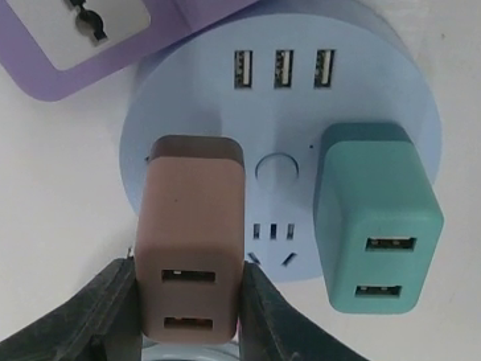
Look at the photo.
Q1. How far away from the viewer does the brown USB plug at pixel [189, 246] sit in centimeters?
A1. approximately 12.0 cm

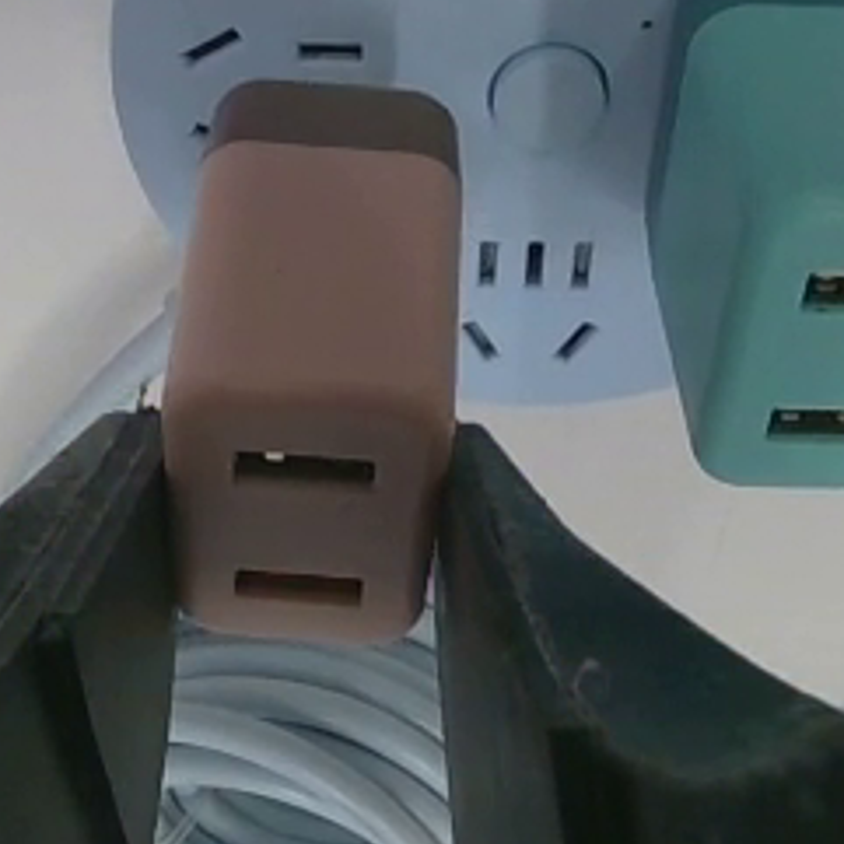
Q2. How far away from the viewer does the brown USB plug at pixel [309, 379] sit in centimeters?
A2. approximately 12.0 cm

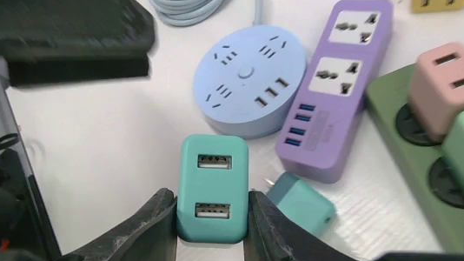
Q3. How far away from the viewer does the green adapter at pixel [212, 204] sit in centimeters?
A3. approximately 12.1 cm

